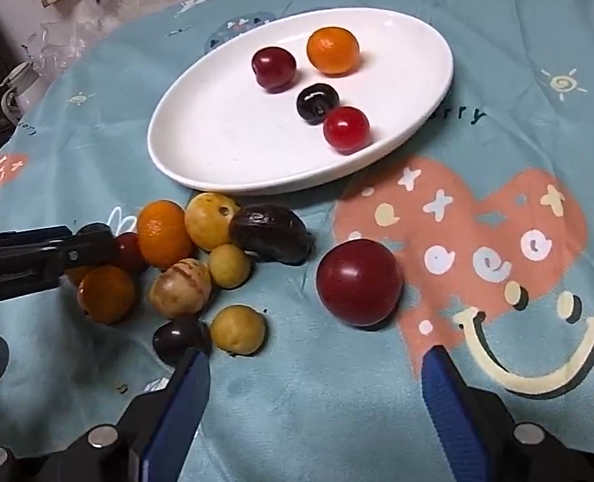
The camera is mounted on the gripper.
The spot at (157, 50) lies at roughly 52 centimeters from the camera.
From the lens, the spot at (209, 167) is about 31 centimeters away.
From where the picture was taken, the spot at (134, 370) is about 23 centimeters away.
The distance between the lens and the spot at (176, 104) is 36 centimeters.
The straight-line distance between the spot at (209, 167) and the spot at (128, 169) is 10 centimeters.
